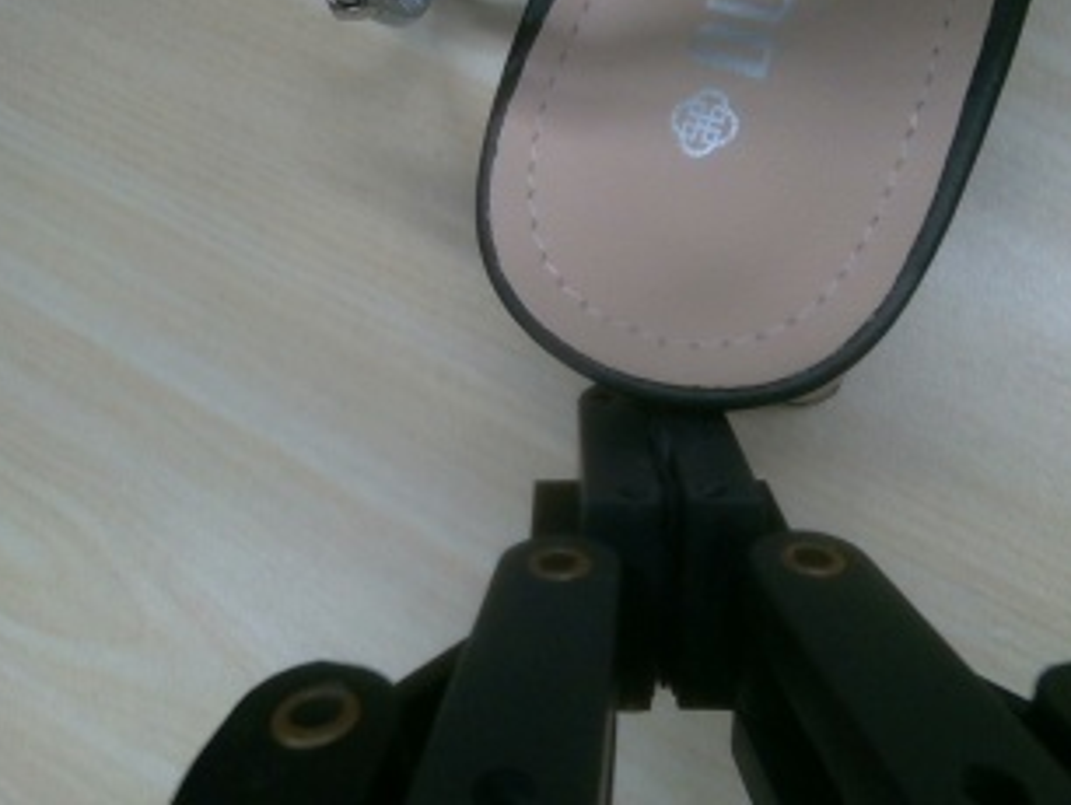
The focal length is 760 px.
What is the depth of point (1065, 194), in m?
0.123
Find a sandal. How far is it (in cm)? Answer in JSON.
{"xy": [729, 162], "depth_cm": 8.9}
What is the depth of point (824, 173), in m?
0.086
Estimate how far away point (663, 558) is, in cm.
7.9
